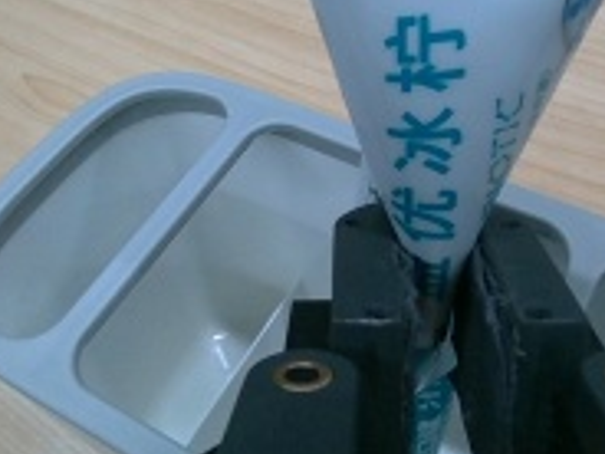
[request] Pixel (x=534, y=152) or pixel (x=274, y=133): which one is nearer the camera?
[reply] Pixel (x=274, y=133)
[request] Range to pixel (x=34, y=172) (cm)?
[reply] 15.6 cm
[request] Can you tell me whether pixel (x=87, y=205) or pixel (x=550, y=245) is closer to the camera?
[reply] Pixel (x=550, y=245)
